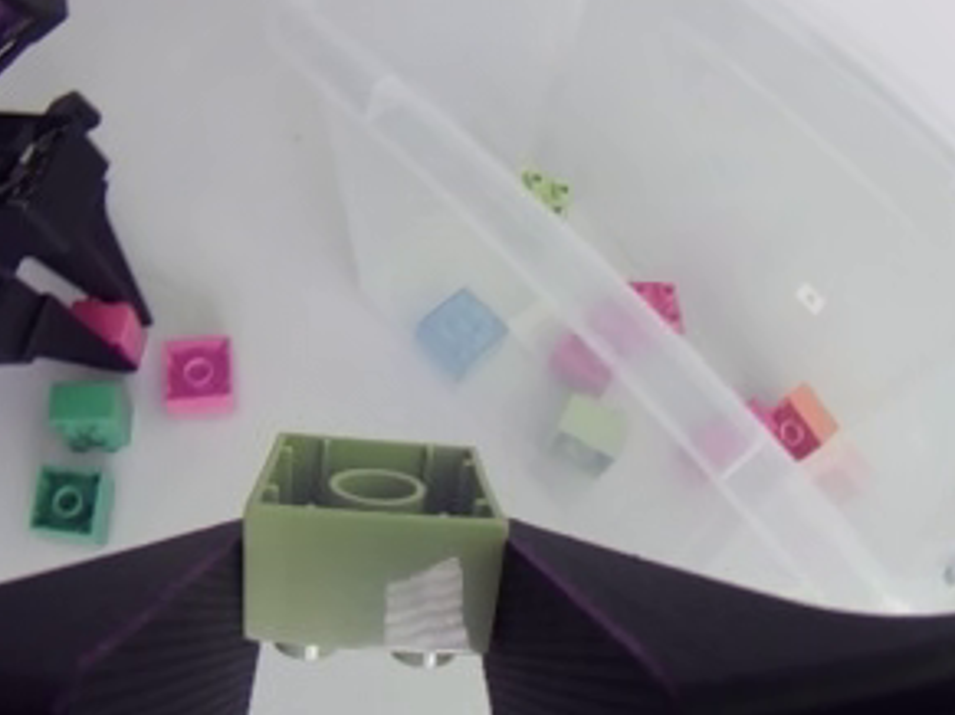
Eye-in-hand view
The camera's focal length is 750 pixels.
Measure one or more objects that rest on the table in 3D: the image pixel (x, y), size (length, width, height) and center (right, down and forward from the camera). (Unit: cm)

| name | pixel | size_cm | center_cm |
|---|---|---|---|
| teal green block | [67, 503] | [3.8, 3.1, 2.2] | [-17.5, 6.9, 29.2] |
| teal green block | [86, 414] | [3.4, 2.5, 3.1] | [-17.2, 3.2, 30.6] |

